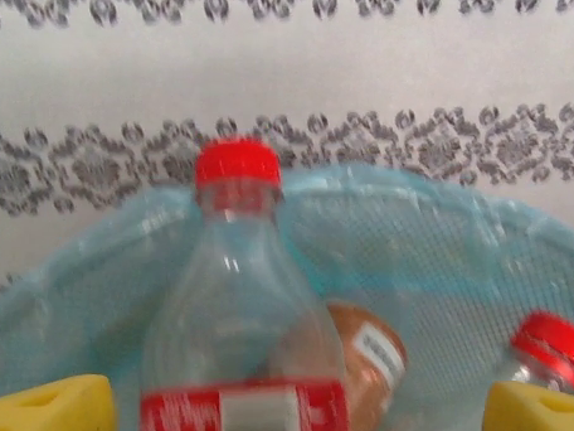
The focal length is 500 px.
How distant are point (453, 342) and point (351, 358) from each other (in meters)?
0.056

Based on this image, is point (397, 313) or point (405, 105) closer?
point (397, 313)

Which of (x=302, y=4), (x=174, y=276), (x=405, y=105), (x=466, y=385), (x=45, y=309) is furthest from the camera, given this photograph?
(x=405, y=105)

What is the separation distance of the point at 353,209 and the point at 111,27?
172 mm

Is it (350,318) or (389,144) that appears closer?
(350,318)

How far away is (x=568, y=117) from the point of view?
346 mm

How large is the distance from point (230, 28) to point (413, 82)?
119 millimetres

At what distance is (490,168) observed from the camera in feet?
1.218

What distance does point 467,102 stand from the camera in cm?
33.0

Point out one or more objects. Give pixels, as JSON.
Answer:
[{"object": "red-capped bottle", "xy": [241, 333]}]

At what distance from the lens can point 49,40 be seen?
274 millimetres

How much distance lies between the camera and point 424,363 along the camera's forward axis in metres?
0.244

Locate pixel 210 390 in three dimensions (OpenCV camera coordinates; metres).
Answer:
(-0.020, 0.045, 0.128)

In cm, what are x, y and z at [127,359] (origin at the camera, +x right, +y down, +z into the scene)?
(-6.7, 6.1, 20.9)

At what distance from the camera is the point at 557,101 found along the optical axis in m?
0.336

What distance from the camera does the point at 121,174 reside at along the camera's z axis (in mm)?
341

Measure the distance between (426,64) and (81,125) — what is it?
0.218m

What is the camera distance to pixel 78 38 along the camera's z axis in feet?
0.899
